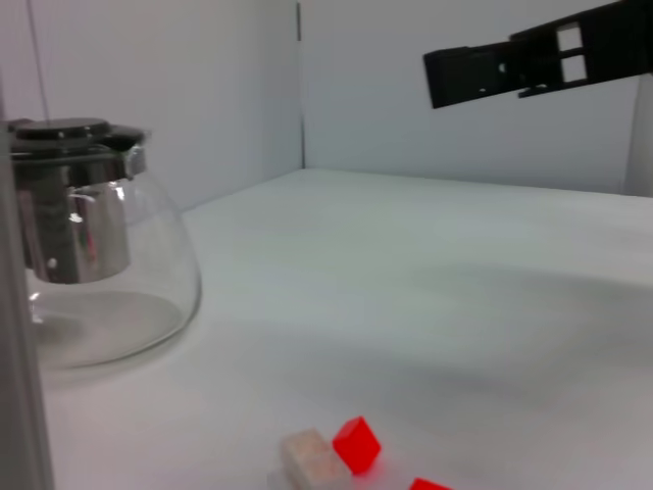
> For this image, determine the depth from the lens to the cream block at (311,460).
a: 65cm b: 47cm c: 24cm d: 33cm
c
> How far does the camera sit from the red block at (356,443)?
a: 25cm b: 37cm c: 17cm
a
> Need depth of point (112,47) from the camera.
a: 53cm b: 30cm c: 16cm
a
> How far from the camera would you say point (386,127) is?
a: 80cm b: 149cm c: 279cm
a
